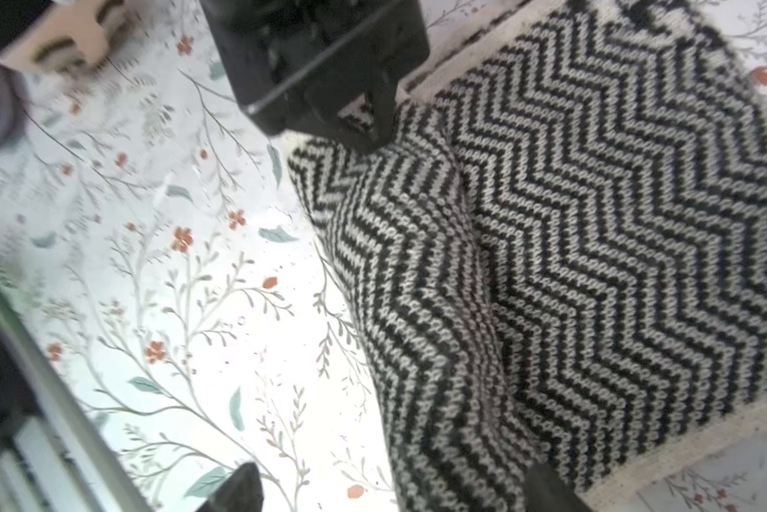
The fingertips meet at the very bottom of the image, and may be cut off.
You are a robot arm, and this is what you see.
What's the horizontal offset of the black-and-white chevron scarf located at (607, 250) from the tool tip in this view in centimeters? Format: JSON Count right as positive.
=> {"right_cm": 11.1}
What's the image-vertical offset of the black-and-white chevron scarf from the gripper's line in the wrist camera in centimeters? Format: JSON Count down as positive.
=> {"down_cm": -2.5}
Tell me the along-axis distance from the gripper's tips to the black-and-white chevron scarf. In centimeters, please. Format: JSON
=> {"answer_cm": 10.9}
